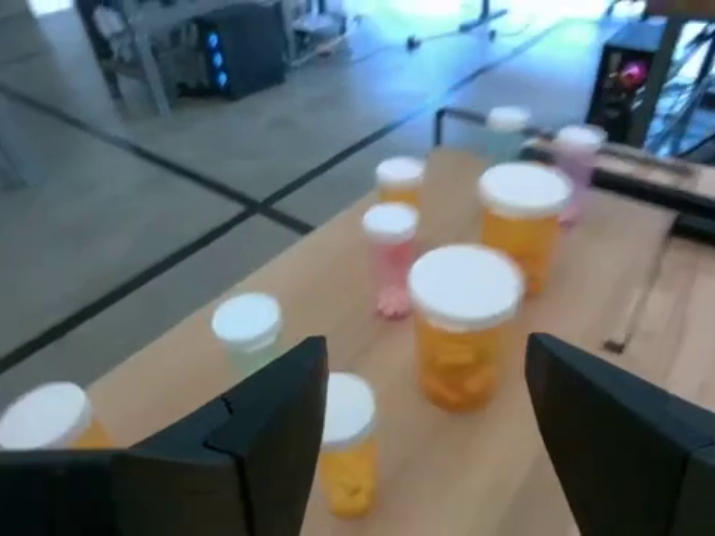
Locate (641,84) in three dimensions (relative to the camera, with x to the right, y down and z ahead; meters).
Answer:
(1.275, -0.826, 2.091)

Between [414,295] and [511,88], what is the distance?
127.74 inches

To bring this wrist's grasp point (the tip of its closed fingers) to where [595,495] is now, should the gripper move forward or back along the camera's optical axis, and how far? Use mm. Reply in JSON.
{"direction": "back", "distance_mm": 33}

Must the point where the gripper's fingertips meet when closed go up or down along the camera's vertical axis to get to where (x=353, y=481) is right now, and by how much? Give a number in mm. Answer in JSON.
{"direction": "down", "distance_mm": 59}

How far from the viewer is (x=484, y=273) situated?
19.5cm

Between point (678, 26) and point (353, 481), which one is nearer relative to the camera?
point (353, 481)

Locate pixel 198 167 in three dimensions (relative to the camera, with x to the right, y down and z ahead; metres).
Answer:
(-0.841, -0.535, 2.615)

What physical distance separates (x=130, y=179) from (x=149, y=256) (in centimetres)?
74.8

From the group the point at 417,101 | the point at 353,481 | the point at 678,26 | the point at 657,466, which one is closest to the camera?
the point at 657,466

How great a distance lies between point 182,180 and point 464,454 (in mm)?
2564

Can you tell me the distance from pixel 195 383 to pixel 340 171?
7.462 ft

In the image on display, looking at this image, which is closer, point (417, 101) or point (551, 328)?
point (551, 328)

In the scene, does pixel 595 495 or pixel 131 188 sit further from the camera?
pixel 131 188

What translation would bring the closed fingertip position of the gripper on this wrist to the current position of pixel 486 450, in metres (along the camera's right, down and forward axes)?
(0.041, 0.060, 0.098)

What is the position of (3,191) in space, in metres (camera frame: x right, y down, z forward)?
(-1.848, -0.401, 2.601)

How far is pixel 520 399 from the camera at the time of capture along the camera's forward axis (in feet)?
0.738

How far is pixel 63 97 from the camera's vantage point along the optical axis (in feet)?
11.634

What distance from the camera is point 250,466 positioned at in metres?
0.062

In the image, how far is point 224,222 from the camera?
2.199 m

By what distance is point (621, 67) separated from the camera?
7.188ft

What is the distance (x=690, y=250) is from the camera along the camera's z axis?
0.518 metres

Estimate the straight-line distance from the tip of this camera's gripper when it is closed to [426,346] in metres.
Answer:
0.099

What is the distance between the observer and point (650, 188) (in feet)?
1.925

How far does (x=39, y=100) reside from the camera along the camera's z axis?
353.1cm

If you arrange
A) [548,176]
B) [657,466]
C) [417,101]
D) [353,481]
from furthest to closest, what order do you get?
[417,101], [548,176], [353,481], [657,466]

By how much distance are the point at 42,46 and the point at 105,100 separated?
1.574 meters

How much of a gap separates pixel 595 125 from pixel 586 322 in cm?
246.5
